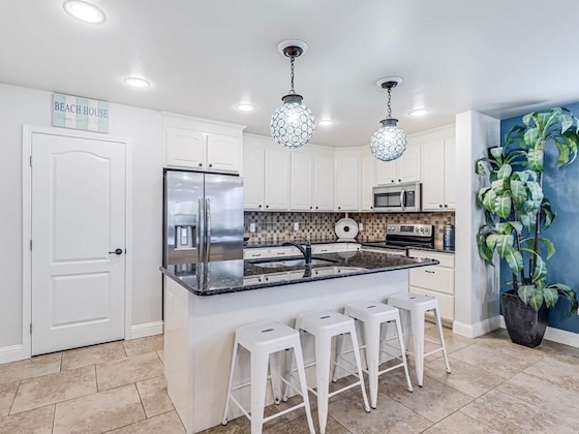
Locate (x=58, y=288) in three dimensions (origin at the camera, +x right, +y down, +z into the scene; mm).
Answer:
(-2117, 658, 2984)

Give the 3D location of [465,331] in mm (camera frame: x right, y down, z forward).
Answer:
(1841, 1198, 3609)

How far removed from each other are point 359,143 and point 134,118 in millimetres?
3145

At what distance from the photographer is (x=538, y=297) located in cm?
314

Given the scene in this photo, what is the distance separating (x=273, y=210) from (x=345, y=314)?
244 centimetres

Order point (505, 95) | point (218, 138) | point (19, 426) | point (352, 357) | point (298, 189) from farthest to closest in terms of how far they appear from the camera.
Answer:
point (298, 189) > point (218, 138) > point (505, 95) > point (352, 357) > point (19, 426)

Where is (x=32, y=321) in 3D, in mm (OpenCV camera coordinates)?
(-2269, 926, 2868)

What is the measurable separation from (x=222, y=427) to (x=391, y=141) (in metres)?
2.22

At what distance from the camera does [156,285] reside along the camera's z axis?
11.4ft

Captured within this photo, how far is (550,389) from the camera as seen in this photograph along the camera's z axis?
2518mm

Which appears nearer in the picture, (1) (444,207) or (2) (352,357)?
(2) (352,357)

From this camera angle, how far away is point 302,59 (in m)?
2.39

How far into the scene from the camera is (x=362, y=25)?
1972 millimetres

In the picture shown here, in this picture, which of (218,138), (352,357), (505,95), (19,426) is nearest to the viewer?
(19,426)

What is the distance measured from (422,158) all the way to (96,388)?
4.20 meters

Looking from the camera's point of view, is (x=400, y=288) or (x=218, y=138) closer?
(x=400, y=288)

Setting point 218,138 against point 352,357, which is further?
point 218,138

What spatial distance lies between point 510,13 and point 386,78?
3.05 feet

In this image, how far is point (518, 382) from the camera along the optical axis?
8.54 feet

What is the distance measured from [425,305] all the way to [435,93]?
1874mm

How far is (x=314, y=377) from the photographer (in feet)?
7.95

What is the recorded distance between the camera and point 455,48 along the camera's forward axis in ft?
7.41

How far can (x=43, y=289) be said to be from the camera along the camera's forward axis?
292 centimetres
